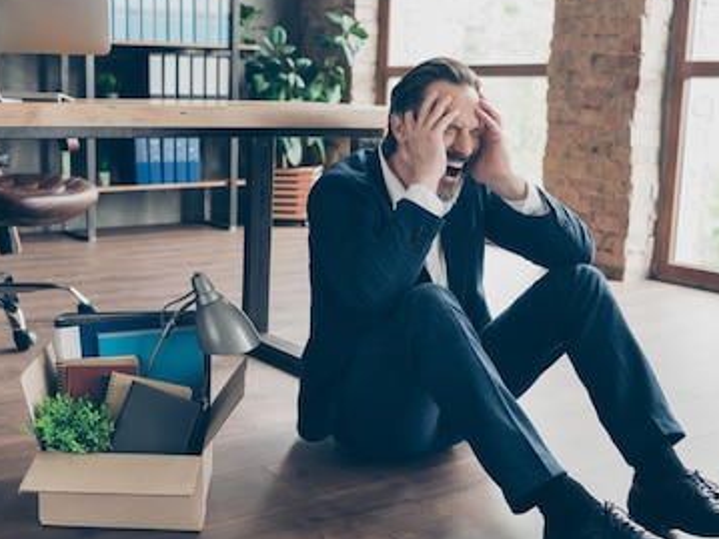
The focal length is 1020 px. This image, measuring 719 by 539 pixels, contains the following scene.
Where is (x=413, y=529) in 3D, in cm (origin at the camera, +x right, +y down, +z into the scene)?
(10, 47, 187)

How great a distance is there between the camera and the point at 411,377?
6.03 feet

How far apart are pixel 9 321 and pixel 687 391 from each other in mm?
2065

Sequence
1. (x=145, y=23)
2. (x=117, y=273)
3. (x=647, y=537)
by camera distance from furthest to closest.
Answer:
(x=145, y=23)
(x=117, y=273)
(x=647, y=537)

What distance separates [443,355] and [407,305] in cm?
13

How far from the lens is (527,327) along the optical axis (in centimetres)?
192

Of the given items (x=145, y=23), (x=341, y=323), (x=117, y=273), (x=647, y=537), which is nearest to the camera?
(x=647, y=537)

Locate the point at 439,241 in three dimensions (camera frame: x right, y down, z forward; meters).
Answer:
(0.16, -0.06, 2.03)

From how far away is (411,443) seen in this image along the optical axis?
80.1 inches

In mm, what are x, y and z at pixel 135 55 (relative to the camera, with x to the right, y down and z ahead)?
(-1186, -1134, 5338)

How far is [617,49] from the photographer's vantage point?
437 cm

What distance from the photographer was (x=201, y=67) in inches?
210

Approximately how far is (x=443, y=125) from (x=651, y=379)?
0.57 m

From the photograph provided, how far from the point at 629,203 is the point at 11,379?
273 cm

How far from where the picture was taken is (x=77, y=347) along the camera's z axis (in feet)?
6.67

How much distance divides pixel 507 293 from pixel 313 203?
7.64 ft

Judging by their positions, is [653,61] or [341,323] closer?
[341,323]

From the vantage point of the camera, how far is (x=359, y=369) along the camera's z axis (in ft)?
6.17

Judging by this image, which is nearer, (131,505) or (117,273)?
(131,505)

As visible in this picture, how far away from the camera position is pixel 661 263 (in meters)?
4.52

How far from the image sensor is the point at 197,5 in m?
5.30

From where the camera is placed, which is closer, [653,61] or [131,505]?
[131,505]

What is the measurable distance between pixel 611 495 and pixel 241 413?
2.93 feet
